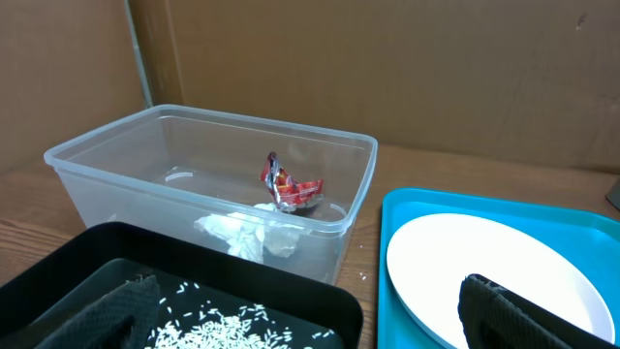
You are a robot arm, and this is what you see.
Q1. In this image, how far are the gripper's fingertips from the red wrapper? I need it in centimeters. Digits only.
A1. 24.9

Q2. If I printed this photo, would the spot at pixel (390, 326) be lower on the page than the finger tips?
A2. yes

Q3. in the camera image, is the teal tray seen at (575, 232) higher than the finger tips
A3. yes

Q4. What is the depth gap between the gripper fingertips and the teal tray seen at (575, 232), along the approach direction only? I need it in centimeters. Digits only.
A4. 25.1

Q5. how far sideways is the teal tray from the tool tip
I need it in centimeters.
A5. 33.4 right

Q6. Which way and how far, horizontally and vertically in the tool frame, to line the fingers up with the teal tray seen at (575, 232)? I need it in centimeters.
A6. 33.4 right and 16.5 down

